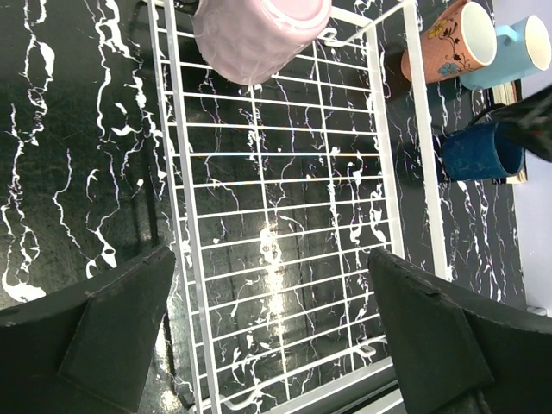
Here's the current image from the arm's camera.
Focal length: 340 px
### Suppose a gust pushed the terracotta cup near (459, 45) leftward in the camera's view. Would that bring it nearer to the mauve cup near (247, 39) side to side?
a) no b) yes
b) yes

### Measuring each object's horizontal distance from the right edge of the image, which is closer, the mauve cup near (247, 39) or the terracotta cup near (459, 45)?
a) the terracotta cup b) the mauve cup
a) the terracotta cup

